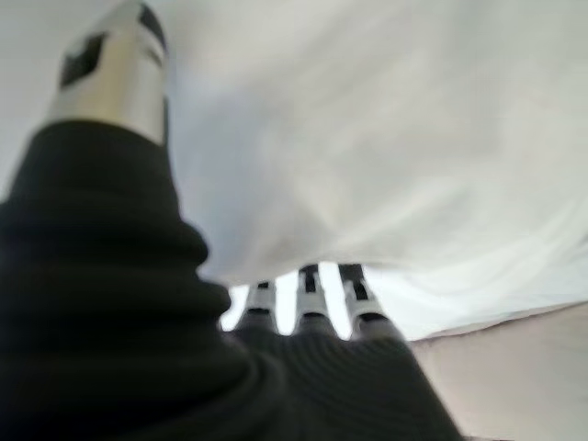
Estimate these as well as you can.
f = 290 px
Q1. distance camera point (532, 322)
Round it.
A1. Approx. 47 cm

